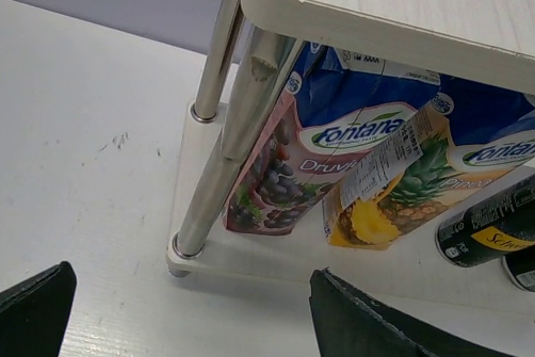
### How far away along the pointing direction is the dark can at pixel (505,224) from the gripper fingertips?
161 millimeters.

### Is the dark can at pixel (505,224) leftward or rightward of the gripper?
Right for the dark can at pixel (505,224).

